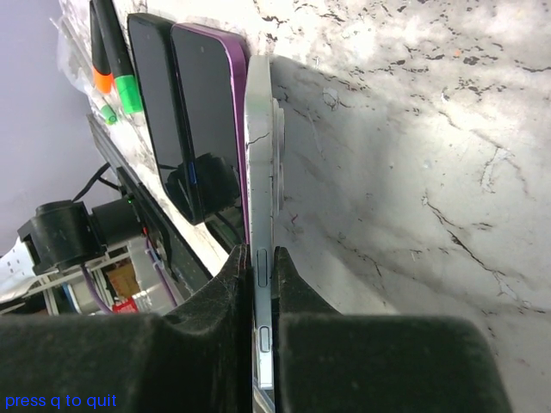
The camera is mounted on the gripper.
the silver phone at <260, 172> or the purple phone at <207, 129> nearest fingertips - the silver phone
